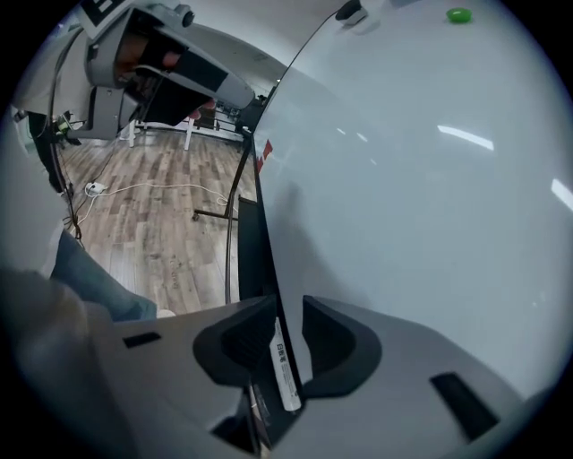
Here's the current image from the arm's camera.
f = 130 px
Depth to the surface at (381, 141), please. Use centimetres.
8.0cm
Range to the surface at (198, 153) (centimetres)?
186.7cm
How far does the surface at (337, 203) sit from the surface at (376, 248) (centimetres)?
5.0cm
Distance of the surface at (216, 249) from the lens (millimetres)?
1042mm
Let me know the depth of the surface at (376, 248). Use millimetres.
77mm
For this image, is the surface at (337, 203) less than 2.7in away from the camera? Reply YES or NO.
NO
